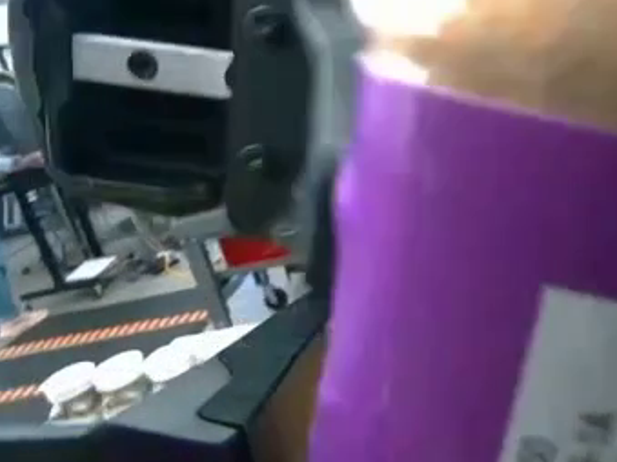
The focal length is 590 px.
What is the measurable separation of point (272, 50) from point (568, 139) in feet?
0.246

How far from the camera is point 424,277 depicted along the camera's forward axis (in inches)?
1.82

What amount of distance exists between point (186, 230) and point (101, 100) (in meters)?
2.348

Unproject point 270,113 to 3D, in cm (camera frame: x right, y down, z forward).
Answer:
(-0.7, -2.1, 11.0)

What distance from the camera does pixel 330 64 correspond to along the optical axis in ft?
0.324

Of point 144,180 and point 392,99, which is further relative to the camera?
point 144,180

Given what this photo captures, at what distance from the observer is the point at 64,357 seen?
335.3 cm

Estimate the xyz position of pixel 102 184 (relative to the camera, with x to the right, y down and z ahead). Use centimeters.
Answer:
(-4.4, -1.0, 13.7)

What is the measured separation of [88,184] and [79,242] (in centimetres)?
478.5

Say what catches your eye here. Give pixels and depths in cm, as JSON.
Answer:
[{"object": "jar", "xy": [610, 301], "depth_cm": 4.2}]

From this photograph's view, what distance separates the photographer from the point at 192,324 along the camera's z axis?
10.610ft

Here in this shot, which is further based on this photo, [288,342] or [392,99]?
[288,342]

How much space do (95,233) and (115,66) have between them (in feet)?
16.080

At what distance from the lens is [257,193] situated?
115mm

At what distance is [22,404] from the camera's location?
2932 mm

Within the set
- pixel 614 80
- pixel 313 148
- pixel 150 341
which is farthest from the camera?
pixel 150 341

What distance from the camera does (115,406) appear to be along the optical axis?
22.35 inches

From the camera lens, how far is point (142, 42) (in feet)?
0.417
